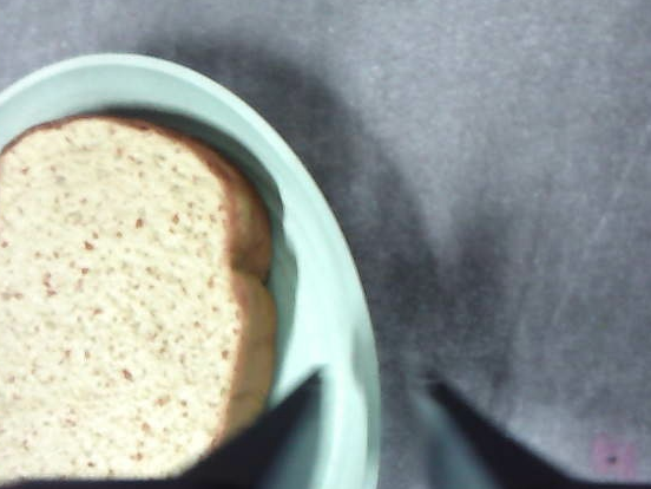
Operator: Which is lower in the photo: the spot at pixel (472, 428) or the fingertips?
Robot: The spot at pixel (472, 428)
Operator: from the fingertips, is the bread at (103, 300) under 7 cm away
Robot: No
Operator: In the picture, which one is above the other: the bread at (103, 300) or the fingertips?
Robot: The bread at (103, 300)
